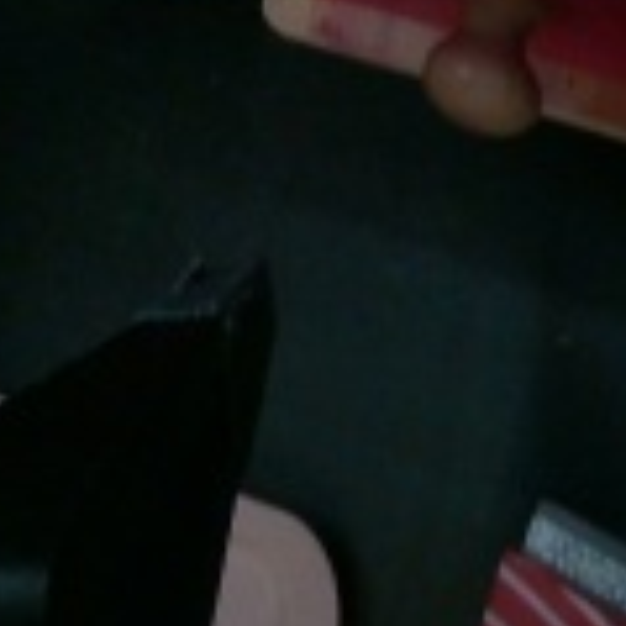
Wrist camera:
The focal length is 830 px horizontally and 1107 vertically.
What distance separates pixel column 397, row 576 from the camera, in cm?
Estimated at 21.4 cm.
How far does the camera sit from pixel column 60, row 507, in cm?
Its depth is about 8.0 cm.
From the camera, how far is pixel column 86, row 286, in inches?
It's 9.9 in away.
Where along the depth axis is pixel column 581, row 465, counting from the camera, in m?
Somewhere near 0.197 m.
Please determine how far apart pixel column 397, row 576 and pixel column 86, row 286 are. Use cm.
I get 10.9 cm.
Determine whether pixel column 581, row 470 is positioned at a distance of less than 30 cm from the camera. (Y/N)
Y
